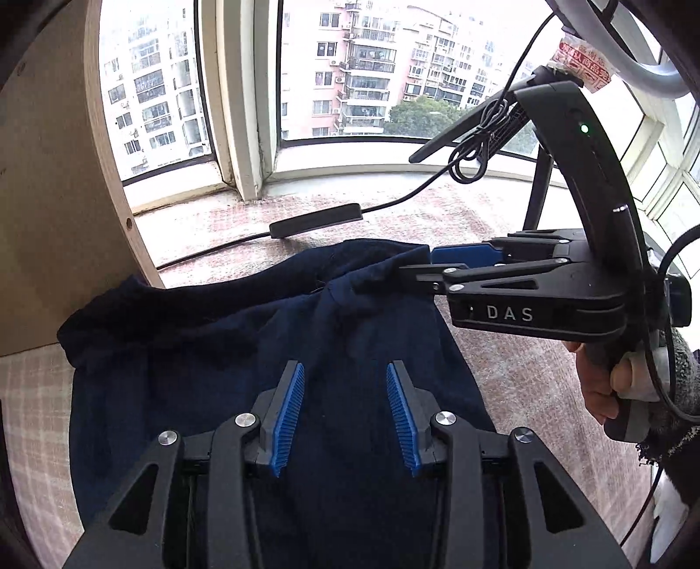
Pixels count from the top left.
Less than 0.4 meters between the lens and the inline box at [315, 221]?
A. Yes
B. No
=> A.
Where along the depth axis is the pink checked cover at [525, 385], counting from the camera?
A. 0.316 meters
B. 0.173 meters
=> B.
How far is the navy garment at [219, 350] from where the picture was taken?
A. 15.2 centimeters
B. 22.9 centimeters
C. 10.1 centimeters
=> A.
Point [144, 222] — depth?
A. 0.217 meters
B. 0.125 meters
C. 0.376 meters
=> A.
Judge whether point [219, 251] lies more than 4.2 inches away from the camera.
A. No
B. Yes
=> B.
